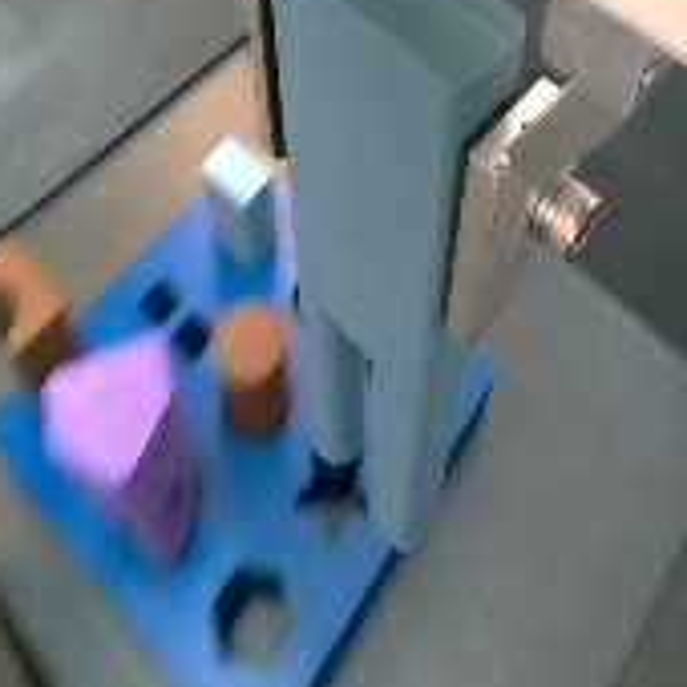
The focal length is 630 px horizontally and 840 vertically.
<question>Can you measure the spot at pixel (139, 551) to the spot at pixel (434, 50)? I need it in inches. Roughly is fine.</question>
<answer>~12 in.</answer>
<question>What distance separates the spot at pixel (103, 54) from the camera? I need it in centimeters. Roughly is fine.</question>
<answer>~54 cm.</answer>
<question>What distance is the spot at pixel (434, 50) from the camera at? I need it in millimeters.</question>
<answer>~102 mm.</answer>
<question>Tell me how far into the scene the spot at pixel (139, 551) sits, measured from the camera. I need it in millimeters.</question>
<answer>~354 mm.</answer>
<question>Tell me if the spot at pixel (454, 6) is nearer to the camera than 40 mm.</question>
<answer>Nope.</answer>
